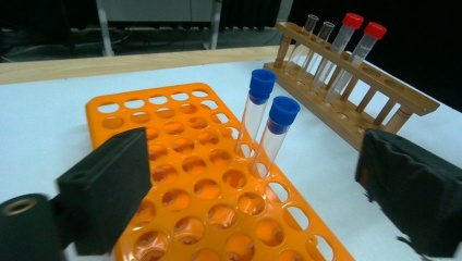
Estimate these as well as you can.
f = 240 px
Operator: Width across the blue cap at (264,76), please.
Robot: 1.5 centimeters.
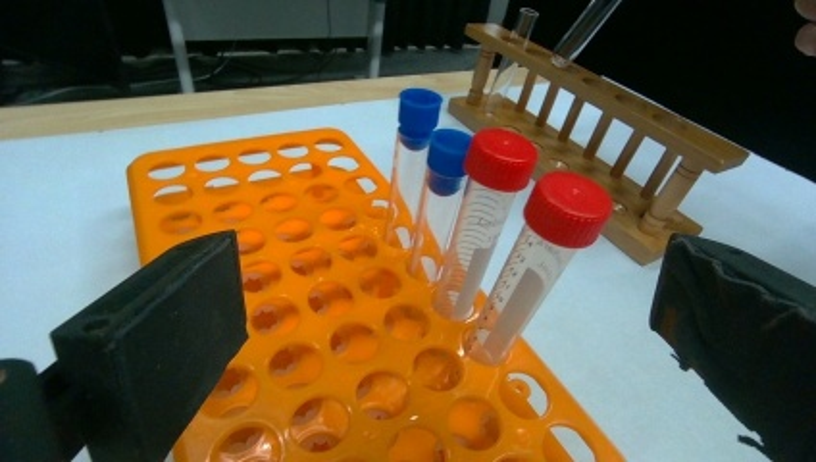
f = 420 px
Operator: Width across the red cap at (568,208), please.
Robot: 2.0 centimeters.
